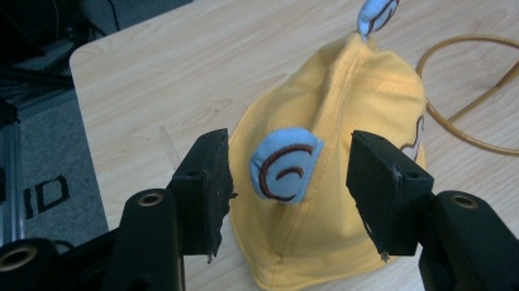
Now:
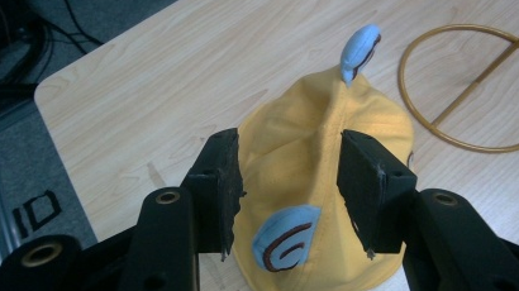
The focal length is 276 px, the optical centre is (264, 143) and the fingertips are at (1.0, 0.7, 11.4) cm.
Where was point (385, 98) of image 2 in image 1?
[400, 57]
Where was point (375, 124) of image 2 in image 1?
[387, 82]
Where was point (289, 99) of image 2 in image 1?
[305, 69]
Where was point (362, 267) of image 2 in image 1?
[360, 229]
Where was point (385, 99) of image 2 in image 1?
[400, 58]
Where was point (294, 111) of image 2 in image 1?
[308, 77]
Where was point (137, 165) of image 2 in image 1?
[150, 127]
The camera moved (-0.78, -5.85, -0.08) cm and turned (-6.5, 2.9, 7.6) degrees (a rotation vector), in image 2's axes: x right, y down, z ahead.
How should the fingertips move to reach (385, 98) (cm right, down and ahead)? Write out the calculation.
Same point in image 1: (400, 57)
Lens distortion: small
Without the rotation = (400, 57) rotated by (6.5, -2.9, -7.6) degrees = (374, 7)
Shift in y = 7 - 98 = -91 px
Pixels from centre = 7 - 143 = -136 px
Depth = (focal length × move down - pixels from centre × move ahead) / shift = (276 × (-5.85) - (-136) × (-0.08)) / (-91) = (-1614.6 - 10.88) / (-91) = -1625.48 / (-91) = 17.9 cm
Right of the camera = (x - centre x) × depth / focal length = (385 - 264) × 17.9 / 276 = 7.8 cm
Down from the camera = (y - centre y) × depth / focal length = (98 - 143) × 17.9 / 276 = -2.9 cm
From the fingertips = (right, down, depth) - fingertips = (7.8, -2.9, 17.9) - (1.0, 0.7, 11.4) = (6.8, -3.6, 6.5) cm
Would the fingertips close on that exact spot? no
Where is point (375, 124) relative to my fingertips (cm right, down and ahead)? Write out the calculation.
Same point in image 1: (387, 82)
Lens distortion: small
Without the rotation = (387, 82) rotated by (6.5, -2.9, -7.6) degrees = (363, 35)
Shift in y = 35 - 124 = -89 px
Pixels from centre = 35 - 143 = -108 px
Depth = (focal length × move down - pixels from centre × move ahead) / shift = (276 × (-5.85) - (-108) × (-0.08)) / (-89) = (-1614.6 - 8.64) / (-89) = -1623.24 / (-89) = 18.2 cm
Right of the camera = (x - centre x) × depth / focal length = (375 - 264) × 18.2 / 276 = 7.3 cm
Down from the camera = (y - centre y) × depth / focal length = (124 - 143) × 18.2 / 276 = -1.3 cm
From the fingertips = (right, down, depth) - fingertips = (7.3, -1.3, 18.2) - (1.0, 0.7, 11.4) = (6.3, -2.0, 6.8) cm
Would the fingertips close on that exact spot? no
